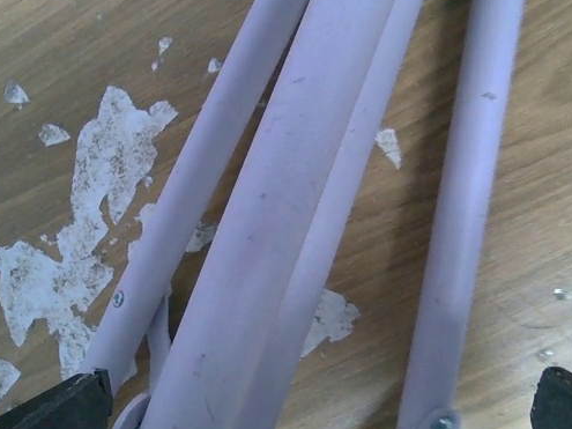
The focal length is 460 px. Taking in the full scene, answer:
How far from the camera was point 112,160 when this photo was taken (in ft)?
0.493

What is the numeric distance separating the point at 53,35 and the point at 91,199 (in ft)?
0.182

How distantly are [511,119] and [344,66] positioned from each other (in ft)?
0.198

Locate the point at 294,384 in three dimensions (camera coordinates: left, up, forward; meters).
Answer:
(-0.003, -0.052, 0.137)

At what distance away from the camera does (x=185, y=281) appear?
0.473 ft

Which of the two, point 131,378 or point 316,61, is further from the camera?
point 131,378

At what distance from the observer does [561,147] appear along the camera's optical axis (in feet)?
0.407

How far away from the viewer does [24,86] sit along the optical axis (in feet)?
0.515

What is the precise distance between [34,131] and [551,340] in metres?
0.174

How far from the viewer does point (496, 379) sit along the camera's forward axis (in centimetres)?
12.5

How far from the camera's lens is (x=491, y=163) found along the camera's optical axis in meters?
0.113

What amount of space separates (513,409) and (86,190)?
148 millimetres

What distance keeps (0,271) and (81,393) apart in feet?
0.298

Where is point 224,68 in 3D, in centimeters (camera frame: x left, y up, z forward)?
(1.7, 4.2, 13.4)

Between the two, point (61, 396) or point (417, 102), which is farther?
point (417, 102)

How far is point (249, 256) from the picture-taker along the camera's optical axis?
0.090m

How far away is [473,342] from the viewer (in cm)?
12.7

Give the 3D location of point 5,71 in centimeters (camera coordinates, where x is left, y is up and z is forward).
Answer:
(9.3, 4.7, 15.8)

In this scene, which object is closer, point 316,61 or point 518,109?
point 316,61

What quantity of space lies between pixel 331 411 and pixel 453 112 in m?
0.094

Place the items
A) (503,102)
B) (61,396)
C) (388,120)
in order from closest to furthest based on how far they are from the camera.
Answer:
1. (61,396)
2. (503,102)
3. (388,120)

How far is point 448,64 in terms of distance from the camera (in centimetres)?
13.1

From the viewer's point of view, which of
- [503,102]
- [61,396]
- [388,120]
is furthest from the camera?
[388,120]
